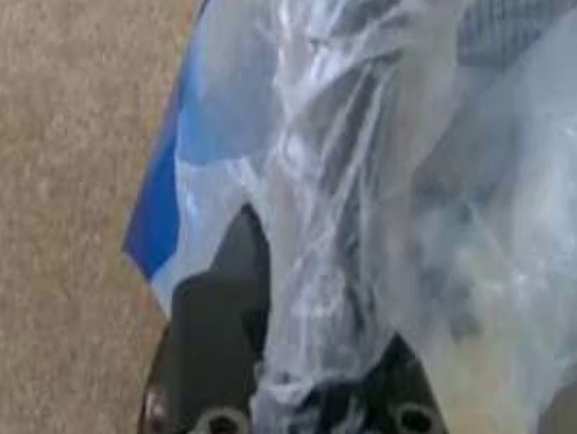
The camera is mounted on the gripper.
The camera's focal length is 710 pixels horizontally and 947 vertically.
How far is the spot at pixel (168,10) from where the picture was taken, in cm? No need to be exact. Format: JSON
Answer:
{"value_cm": 47}
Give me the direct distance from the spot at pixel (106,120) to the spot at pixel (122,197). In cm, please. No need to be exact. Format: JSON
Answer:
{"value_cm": 4}
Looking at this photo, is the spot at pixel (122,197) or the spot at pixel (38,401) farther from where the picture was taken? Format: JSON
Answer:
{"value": "spot at pixel (122,197)"}
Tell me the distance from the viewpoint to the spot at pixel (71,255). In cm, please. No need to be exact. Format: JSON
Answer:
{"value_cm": 39}
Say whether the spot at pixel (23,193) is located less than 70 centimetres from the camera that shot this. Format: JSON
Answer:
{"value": true}
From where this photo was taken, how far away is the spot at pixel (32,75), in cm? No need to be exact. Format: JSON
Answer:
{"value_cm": 42}
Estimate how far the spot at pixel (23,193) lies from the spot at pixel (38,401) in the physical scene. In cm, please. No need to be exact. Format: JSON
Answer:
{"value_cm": 10}
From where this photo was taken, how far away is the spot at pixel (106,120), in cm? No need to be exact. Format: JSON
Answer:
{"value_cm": 43}
